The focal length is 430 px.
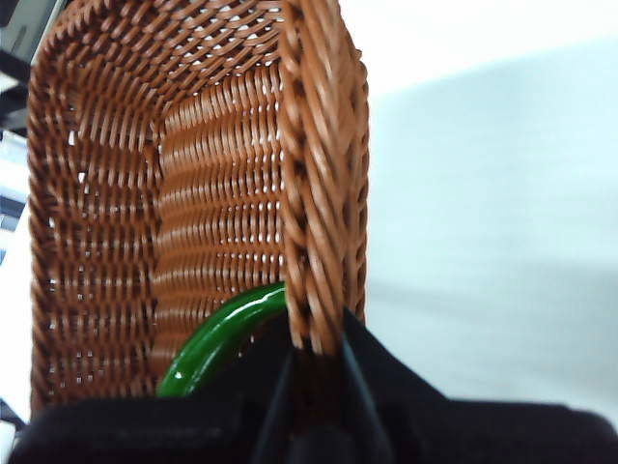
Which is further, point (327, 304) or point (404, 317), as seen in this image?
point (404, 317)

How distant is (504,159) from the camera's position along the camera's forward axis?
0.30m

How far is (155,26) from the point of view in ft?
0.66

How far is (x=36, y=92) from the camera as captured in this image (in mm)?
219

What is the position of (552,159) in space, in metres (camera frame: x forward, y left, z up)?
(0.281, -0.151, 0.045)

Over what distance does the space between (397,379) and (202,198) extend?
16.8 centimetres

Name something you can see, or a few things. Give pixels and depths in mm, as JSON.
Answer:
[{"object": "basket", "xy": [223, 193], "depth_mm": 220}, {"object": "dark green cucumber", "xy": [217, 338], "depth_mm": 161}]

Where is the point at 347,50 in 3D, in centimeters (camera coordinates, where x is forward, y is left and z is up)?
(12.0, -0.8, 4.9)

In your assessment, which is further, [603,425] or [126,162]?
[126,162]

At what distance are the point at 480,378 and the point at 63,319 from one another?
234 millimetres

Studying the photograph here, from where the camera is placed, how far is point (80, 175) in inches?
9.12

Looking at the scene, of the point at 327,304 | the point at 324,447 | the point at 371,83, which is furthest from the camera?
the point at 371,83

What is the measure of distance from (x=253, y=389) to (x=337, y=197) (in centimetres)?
4.9

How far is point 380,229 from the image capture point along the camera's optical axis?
0.34 meters

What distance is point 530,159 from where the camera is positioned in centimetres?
29.0

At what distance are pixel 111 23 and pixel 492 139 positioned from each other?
0.811 ft

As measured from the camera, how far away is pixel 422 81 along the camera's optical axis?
14.46 inches

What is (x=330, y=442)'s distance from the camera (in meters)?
0.08
